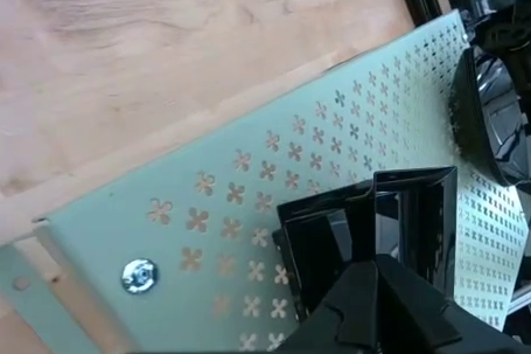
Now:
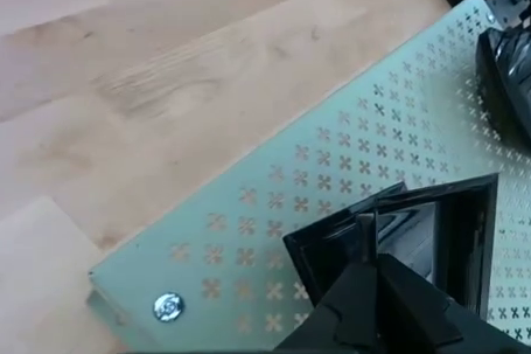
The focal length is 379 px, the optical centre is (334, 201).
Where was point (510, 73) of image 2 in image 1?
[480, 93]
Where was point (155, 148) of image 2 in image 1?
[93, 86]
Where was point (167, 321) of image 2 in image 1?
[135, 293]
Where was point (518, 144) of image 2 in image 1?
[479, 161]
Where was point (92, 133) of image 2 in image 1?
[12, 48]
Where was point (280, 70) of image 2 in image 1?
[247, 35]
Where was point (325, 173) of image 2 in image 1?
[317, 151]
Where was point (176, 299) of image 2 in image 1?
[150, 267]
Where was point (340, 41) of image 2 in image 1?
[310, 22]
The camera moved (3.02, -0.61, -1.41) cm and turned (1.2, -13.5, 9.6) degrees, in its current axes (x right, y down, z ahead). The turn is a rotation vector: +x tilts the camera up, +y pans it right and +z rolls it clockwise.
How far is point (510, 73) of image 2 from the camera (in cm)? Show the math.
In image 1: (480, 93)
Lens distortion: small
With the camera's turn undone = (480, 93) rotated by (-1.2, 13.5, -9.6) degrees = (570, 55)
Shift in x = 570 - 510 = 60 px
Pixels from centre = 570 - 334 = 236 px
Depth = (focal length · move right - pixels from centre · move ahead) / shift = (379 · 3.02 - 236 · (-1.41)) / 60 = (1144.58 - (-332.76)) / 60 = 1477.34 / 60 = 24.6 cm
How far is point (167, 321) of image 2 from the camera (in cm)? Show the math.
In image 1: (135, 293)
Lens distortion: small
With the camera's turn undone = (135, 293) rotated by (-1.2, 13.5, -9.6) degrees = (254, 316)
Shift in x = 254 - 167 = 87 px
Pixels from centre = 254 - 334 = -80 px
Depth = (focal length · move right - pixels from centre · move ahead) / shift = (379 · 3.02 - (-80) · (-1.41)) / 87 = (1144.58 - 112.8) / 87 = 1031.78 / 87 = 11.9 cm
